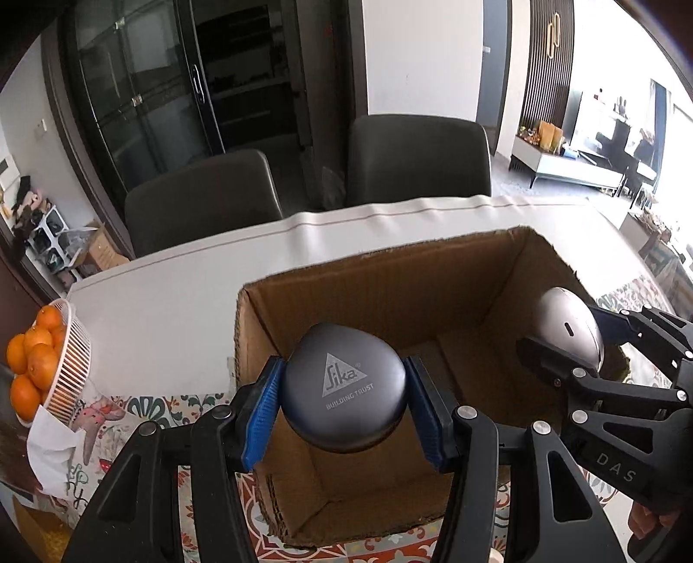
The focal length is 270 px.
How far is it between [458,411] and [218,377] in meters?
0.283

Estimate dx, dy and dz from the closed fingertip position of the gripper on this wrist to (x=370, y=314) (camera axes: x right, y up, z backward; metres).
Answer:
(0.021, 0.019, -0.077)

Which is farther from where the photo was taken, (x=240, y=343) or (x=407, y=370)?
(x=240, y=343)

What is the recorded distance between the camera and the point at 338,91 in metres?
1.066

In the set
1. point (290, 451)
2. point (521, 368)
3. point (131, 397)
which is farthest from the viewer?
point (131, 397)

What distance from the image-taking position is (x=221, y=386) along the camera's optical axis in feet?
0.895

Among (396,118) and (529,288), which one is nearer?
(529,288)

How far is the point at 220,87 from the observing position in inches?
81.56

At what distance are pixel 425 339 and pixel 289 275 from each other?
180 mm

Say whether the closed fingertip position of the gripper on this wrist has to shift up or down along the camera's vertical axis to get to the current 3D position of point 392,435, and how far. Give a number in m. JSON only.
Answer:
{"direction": "down", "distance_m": 0.101}

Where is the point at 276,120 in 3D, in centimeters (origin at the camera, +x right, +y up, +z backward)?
(-75.0, 193.9, -244.5)

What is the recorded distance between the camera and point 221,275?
0.383 metres

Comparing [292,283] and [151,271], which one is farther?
[151,271]

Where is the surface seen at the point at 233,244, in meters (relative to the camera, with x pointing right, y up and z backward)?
(-0.189, 0.086, -0.426)

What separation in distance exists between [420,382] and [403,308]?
0.122m

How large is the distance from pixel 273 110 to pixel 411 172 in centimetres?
263.1

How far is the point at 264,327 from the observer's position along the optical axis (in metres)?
0.187

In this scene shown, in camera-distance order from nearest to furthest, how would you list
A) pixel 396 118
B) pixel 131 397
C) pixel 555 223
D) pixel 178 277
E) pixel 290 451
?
pixel 290 451 → pixel 131 397 → pixel 178 277 → pixel 555 223 → pixel 396 118

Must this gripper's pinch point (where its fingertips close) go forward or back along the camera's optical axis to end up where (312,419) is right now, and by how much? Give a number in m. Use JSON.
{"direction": "back", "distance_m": 0.039}

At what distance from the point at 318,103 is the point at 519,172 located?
212.2 centimetres

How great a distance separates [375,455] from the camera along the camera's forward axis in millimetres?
217

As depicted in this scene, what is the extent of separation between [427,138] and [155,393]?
0.736 metres

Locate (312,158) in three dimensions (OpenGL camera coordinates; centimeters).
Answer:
(-17.7, 78.0, -137.8)

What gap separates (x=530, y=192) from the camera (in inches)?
72.78

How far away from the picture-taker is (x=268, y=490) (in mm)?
92

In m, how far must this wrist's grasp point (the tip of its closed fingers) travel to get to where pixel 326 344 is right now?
0.027

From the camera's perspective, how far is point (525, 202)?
18.39 inches
